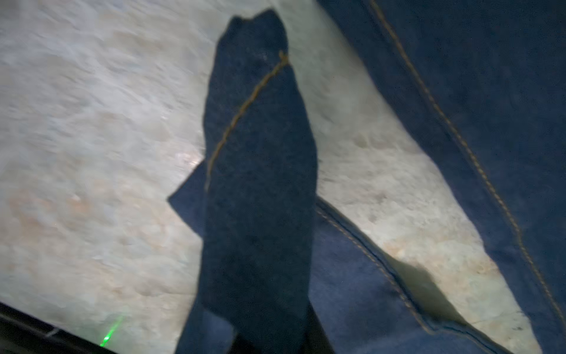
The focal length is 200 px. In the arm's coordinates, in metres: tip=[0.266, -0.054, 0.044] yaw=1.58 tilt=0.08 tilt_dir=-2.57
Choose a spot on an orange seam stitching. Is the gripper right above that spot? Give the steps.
Orange seam stitching: at (380, 11)
Where the gripper would land: (279, 240)
Gap right in the picture: about 0.041 m
Gap up in the picture: about 0.113 m
Picture right, in the arm's axes = (cos(yaw), sin(yaw)) = (cos(1.58), sin(1.58)) = (-0.009, 1.000)
Picture up, in the arm's axes = (-sin(yaw), cos(yaw)) = (-1.000, -0.009)
Move = gap right * picture right + gap up * picture up = 0.041 * (-0.009, 1.000) + 0.113 * (-1.000, -0.009) = (-0.113, 0.040) m
Goal = tip + move = (0.266, -0.054) + (-0.113, 0.040) = (0.153, -0.014) m
Distance to move = sqrt((-0.113)^2 + 0.040^2) = 0.120 m
Lined up (within 0.02 m)? 0.120 >= 0.02, so no
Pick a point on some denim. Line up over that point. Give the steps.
Denim: at (464, 63)
Where the gripper would land: (279, 240)
Gap right in the picture: about 0.081 m
Gap up in the picture: about 0.095 m
Picture right, in the arm's axes = (cos(yaw), sin(yaw)) = (cos(1.58), sin(1.58)) = (-0.009, 1.000)
Picture up, in the arm's axes = (-sin(yaw), cos(yaw)) = (-1.000, -0.009)
Move = gap right * picture right + gap up * picture up = 0.081 * (-0.009, 1.000) + 0.095 * (-1.000, -0.009) = (-0.096, 0.080) m
Goal = tip + move = (0.266, -0.054) + (-0.096, 0.080) = (0.170, 0.026) m
Distance to move = sqrt((-0.096)^2 + 0.080^2) = 0.125 m
Lined up before moving (within 0.02 m)? 0.125 >= 0.02, so no
